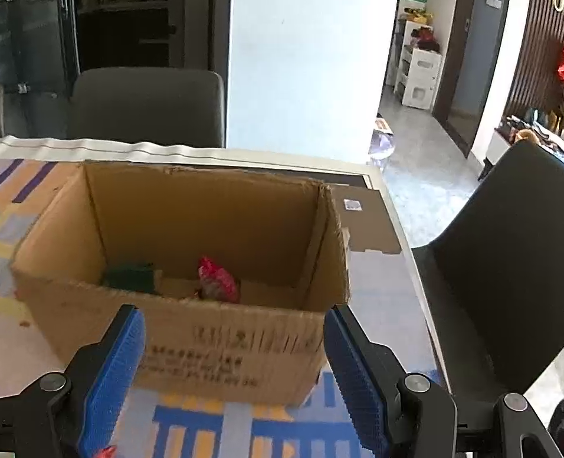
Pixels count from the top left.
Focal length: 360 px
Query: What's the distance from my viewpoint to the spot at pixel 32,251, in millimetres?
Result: ~225 millimetres.
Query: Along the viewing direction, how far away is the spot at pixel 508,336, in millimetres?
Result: ~580 millimetres.
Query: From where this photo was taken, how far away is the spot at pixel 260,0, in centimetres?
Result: ~110.7 centimetres.
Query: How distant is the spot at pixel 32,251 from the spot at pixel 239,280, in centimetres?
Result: ~22.4 centimetres.
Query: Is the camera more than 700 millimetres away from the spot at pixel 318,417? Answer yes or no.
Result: No.
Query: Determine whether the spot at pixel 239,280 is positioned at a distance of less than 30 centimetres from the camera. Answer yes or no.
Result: No.
